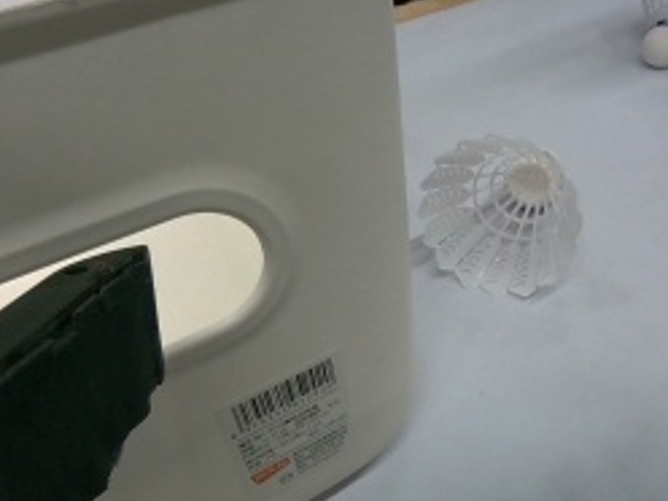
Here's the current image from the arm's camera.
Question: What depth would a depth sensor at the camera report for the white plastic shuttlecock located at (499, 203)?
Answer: 27.1 centimetres, roughly.

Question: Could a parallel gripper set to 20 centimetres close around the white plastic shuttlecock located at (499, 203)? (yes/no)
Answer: Yes.

